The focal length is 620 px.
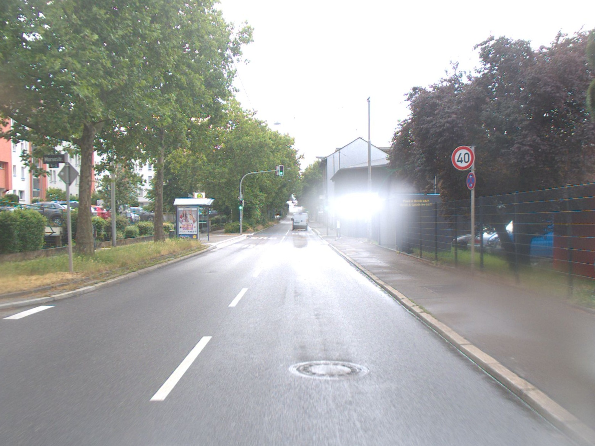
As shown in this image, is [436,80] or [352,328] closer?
[352,328]

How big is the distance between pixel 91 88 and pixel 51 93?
11.8ft

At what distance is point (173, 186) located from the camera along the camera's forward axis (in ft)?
235

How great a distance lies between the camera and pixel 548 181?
1577 centimetres

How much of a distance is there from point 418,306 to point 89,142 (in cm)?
1238

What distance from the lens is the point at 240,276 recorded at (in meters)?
17.3

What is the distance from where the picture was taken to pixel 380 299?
486 inches

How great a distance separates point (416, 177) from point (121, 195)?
26.2m

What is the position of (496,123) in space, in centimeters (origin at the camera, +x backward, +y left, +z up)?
(-1579, -512, 245)

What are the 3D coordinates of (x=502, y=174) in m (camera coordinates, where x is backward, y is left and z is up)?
(-18.73, -6.26, 1.41)

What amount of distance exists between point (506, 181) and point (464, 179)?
154 centimetres

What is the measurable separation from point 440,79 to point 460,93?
2856 millimetres

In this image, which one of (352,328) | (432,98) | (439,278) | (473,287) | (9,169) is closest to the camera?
(352,328)

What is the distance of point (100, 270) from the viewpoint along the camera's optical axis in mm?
16033

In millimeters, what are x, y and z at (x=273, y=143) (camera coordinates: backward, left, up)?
(-72903, 2765, 8888)

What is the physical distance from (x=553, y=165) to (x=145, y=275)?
11.3 meters

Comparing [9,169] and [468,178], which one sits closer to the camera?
[468,178]

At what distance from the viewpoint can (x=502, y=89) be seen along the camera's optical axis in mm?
16730

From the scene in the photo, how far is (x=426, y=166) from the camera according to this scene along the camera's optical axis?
62.3 ft

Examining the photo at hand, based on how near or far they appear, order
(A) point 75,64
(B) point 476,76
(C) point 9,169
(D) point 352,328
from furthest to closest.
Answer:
(C) point 9,169, (B) point 476,76, (A) point 75,64, (D) point 352,328

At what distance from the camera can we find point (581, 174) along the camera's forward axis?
15.9 meters

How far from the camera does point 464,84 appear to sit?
59.3 feet

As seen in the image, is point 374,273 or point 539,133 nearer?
point 539,133
